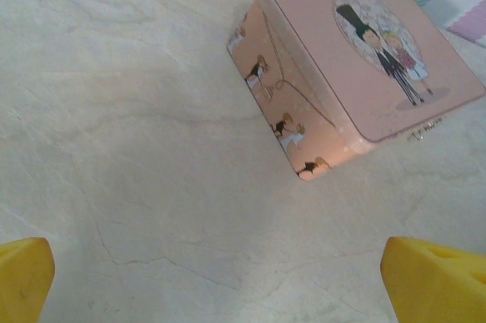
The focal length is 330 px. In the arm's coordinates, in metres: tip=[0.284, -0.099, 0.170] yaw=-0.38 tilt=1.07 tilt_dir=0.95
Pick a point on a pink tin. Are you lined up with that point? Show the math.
Pink tin: at (348, 69)
Spot straight below the gripper: (120, 302)
Offset right in the image ~ 0.149 m
Offset up in the image ~ 0.176 m
Image right, in the arm's axes = (cos(yaw), sin(yaw)) = (cos(-0.38), sin(-0.38)) = (0.929, -0.371)
Image up, in the arm's axes = (-sin(yaw), cos(yaw)) = (0.371, 0.929)
Move = offset right * image right + offset up * image up = 0.149 * (0.929, -0.371) + 0.176 * (0.371, 0.929) = (0.204, 0.108) m
New position = tip + move = (0.284, -0.099) + (0.204, 0.108) = (0.488, 0.009) m
Length of the move = sqrt(0.204**2 + 0.108**2) = 0.231 m
Lined up (within 0.02 m)? 0.231 >= 0.02, so no
